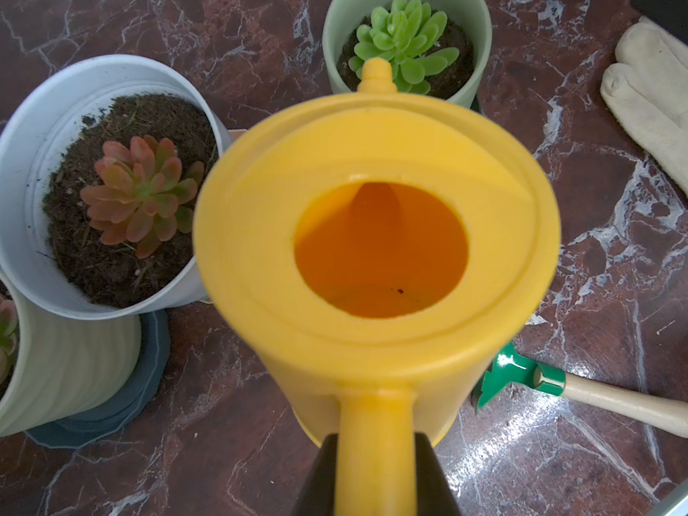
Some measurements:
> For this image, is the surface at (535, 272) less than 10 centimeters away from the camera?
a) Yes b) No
a
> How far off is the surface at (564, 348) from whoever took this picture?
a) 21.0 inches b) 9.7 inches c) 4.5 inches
b
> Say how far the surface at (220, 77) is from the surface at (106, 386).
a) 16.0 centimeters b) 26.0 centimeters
b
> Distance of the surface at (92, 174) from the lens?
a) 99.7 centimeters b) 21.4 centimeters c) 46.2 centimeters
b
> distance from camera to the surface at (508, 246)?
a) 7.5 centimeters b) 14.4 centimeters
a
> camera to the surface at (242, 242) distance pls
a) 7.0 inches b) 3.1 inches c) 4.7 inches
b
